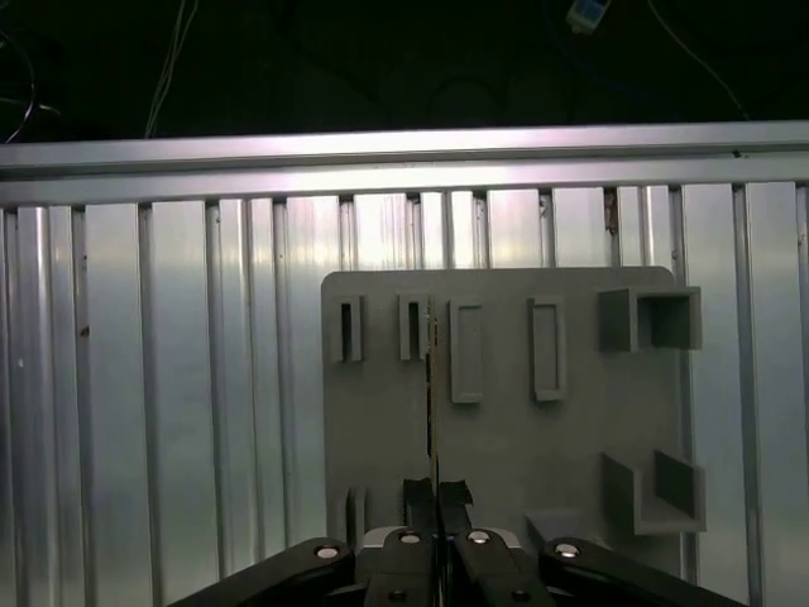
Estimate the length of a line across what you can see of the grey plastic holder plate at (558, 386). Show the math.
Real span ≈ 20.7 cm
Opposite edges: (325, 424), (678, 419)
Span in the image = √((678 − 325)² + (424 − 419)²) = 353 px
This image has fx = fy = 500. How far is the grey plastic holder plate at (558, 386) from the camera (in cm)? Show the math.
Depth = focal length × real span / span in the image = 500 × 20.7 / 353 = 29.3 cm
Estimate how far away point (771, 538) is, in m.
0.30
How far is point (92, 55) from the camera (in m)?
1.12
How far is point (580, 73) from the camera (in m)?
1.13
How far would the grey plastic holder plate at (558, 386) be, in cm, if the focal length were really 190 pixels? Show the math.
Depth = focal length × real span / span in the image = 190 × 20.7 / 353 = 11.1 cm
